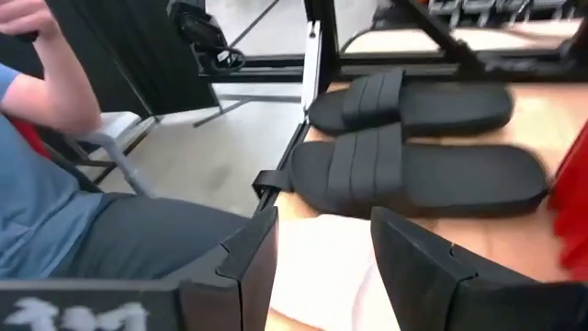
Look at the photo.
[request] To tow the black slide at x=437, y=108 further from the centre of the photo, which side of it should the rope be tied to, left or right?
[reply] right
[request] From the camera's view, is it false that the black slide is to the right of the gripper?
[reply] no
